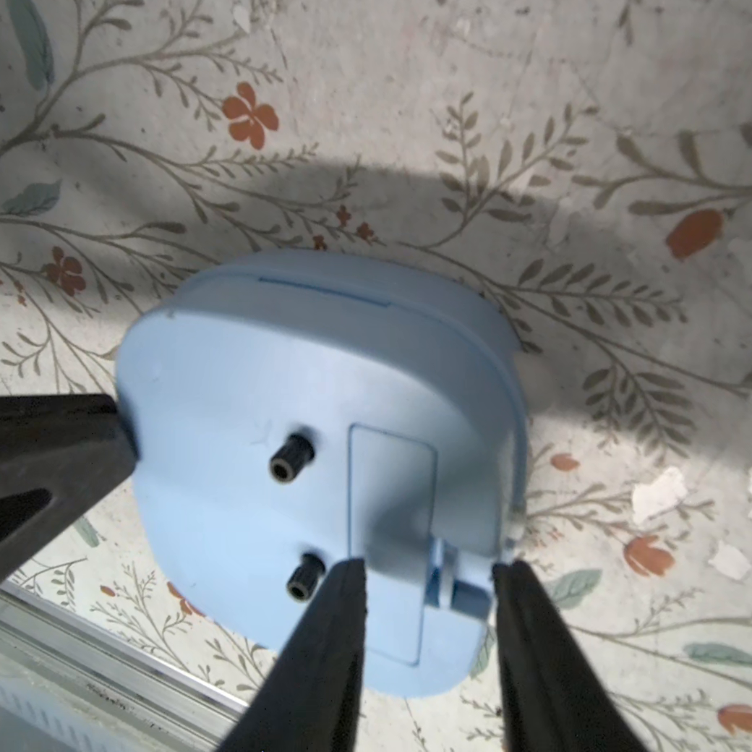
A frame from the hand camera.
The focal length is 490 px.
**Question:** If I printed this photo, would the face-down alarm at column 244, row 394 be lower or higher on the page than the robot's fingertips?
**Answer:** Higher.

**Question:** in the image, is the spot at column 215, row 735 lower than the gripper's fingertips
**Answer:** Yes.

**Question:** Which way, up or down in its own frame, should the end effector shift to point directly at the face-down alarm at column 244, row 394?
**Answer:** Up.

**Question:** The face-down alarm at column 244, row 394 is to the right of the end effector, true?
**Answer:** No.

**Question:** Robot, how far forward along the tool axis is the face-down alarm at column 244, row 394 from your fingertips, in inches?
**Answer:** 0.8 in.

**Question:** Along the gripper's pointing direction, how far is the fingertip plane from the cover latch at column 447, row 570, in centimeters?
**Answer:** 0.7 cm.

